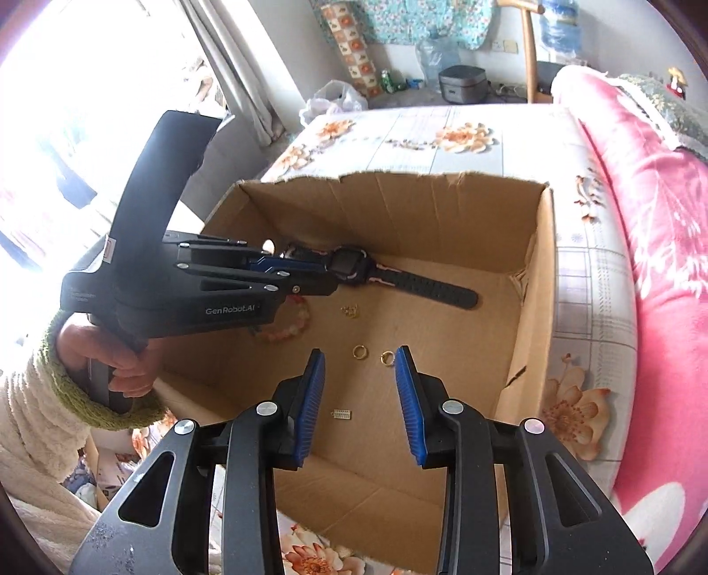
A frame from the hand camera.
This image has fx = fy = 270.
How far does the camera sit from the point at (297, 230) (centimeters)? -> about 30.7 centimeters
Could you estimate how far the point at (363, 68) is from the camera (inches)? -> about 53.7 inches
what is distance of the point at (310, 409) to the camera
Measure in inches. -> about 3.4 inches
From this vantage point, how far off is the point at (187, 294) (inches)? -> about 4.0 inches
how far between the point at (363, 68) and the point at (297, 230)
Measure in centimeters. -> about 176.2 centimeters
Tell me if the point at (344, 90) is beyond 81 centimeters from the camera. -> yes
